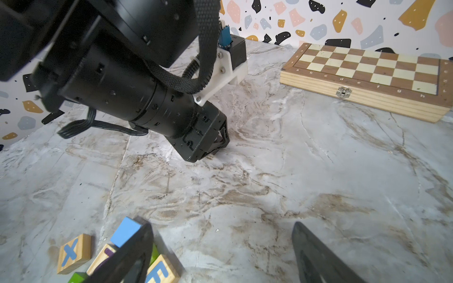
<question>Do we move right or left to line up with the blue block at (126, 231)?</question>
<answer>Left.</answer>
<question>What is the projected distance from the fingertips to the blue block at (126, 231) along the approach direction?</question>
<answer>6.7 centimetres.</answer>
